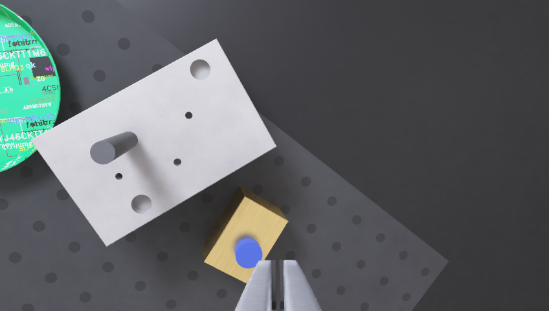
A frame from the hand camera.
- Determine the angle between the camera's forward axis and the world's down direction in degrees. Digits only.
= 13
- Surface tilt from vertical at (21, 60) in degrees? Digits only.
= 90
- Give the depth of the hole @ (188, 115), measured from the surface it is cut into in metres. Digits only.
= 0.008
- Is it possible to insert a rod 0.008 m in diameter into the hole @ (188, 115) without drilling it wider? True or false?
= False
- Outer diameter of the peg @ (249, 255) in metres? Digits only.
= 0.022
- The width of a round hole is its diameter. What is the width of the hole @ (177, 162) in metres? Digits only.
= 0.005
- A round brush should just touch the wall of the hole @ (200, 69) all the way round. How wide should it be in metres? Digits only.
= 0.014
